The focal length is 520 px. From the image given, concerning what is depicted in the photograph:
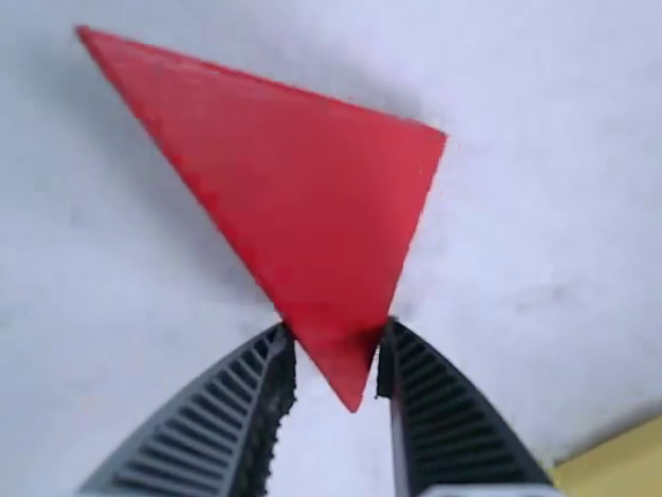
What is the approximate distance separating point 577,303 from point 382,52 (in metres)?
0.082

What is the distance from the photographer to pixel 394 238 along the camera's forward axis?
116 mm

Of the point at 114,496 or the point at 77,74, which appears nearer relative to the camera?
the point at 114,496

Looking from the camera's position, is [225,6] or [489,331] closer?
[225,6]

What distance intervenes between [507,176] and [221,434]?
0.085 metres

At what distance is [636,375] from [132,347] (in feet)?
0.458

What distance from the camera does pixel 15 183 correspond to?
12.4 cm

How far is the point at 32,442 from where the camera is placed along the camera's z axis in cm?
15.5

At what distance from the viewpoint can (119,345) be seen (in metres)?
0.142

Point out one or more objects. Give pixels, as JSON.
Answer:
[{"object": "red triangle", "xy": [296, 190]}]

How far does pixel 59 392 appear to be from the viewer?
0.148 m

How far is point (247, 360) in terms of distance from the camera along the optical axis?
0.112m

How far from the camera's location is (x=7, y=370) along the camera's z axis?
0.475ft

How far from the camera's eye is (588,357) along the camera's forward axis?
0.145 metres

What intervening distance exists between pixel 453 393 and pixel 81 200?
9.6 cm

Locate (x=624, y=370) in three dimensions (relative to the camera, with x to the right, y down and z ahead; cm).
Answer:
(8.2, 3.4, 14.6)

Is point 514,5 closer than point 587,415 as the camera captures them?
Yes

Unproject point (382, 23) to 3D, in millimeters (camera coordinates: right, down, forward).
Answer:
(11, -47, 110)
